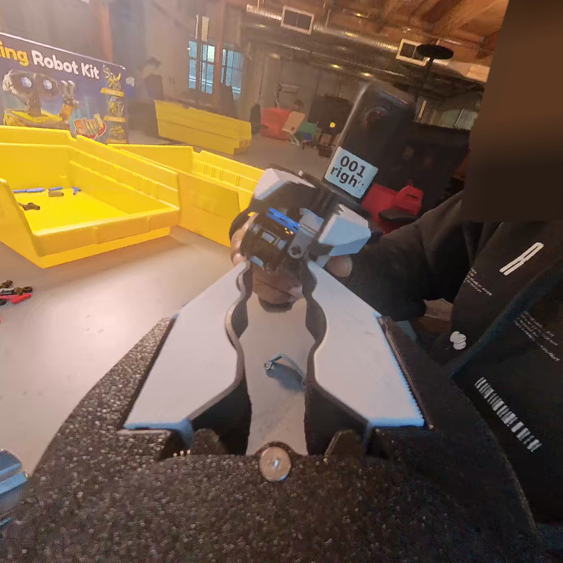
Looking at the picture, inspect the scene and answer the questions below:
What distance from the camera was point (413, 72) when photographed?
4961 mm

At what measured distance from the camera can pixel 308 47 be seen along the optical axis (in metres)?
5.052

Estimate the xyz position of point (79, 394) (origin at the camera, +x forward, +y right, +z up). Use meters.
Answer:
(0.208, -0.155, -0.088)

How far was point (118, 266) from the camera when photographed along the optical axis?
36.3 cm

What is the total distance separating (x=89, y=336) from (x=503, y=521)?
30.5 cm

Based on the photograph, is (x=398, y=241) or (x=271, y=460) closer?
(x=271, y=460)

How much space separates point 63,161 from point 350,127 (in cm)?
56.2

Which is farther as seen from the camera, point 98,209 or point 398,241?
point 98,209

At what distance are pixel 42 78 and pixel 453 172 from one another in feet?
4.247

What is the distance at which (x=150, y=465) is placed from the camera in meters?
0.054

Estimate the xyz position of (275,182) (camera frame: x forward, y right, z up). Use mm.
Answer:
(130, -3, 46)

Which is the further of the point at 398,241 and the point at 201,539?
the point at 398,241

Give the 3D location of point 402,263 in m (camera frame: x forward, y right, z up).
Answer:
(0.369, 0.163, 0.024)

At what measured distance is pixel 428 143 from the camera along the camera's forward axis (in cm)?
121.7

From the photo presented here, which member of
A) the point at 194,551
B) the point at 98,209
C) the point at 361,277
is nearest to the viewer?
the point at 194,551

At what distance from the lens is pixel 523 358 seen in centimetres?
19.6

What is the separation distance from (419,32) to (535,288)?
6.815 m

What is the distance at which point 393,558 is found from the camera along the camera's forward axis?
1.56 inches

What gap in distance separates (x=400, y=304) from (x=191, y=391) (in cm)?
37.4

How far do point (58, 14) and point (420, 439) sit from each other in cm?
77.6

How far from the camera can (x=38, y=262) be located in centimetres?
32.0

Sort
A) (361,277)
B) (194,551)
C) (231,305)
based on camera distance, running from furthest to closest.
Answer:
1. (361,277)
2. (231,305)
3. (194,551)

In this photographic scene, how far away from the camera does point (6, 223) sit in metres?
0.308
